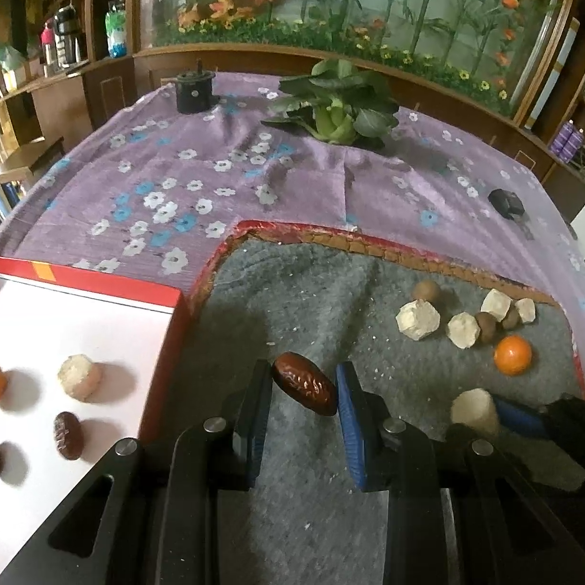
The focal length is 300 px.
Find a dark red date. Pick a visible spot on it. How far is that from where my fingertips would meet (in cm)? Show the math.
Where the fingertips would meet: pixel (301, 377), depth: about 13.1 cm
Dark red date: pixel (305, 383), depth: about 11.5 cm
Forward = object depth - fingertip depth = 11.5 - 13.1 = -1.6 cm
Right of the fingertips: about 0.1 cm
Down from the fingertips: about -0.2 cm
Straight-line distance = sqrt(forward^2 + right^2 + down^2) = sqrt((-1.6)^2 + 0.1^2 + (-0.2)^2) = 1.6 cm
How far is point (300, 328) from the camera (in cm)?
19.9
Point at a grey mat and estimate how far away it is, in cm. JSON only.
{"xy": [287, 295], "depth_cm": 21.1}
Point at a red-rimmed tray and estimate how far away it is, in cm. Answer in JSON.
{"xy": [81, 285], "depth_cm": 17.4}
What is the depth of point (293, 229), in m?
0.24
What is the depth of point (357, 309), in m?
0.21
